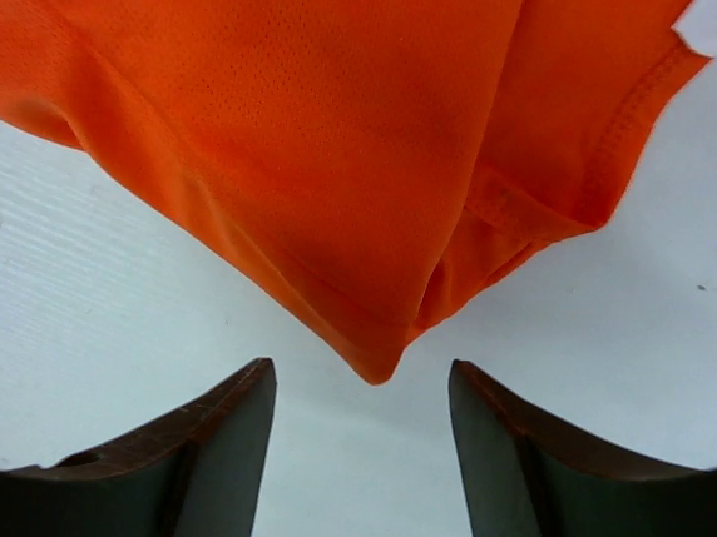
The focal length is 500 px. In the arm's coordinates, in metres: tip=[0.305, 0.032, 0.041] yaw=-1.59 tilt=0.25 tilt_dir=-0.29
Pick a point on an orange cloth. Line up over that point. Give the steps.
Orange cloth: pixel (522, 119)
Spot straight below the gripper: (359, 361)
Error right in the picture: about 0.052 m
Error up in the picture: about 0.061 m
Picture right, in the arm's axes = (cos(yaw), sin(yaw)) = (cos(-1.59), sin(-1.59)) = (-0.019, -1.000)
Picture up, in the arm's axes = (-sin(yaw), cos(yaw)) = (1.000, -0.019)
Move = error right * picture right + error up * picture up = 0.052 * (-0.019, -1.000) + 0.061 * (1.000, -0.019) = (0.060, -0.053) m
Target = tip + move = (0.305, 0.032) + (0.060, -0.053) = (0.365, -0.021) m
Distance to move = sqrt(0.060^2 + (-0.053)^2) = 0.080 m
Lined up before the move (within 0.02 m)? 0.080 >= 0.02, so no
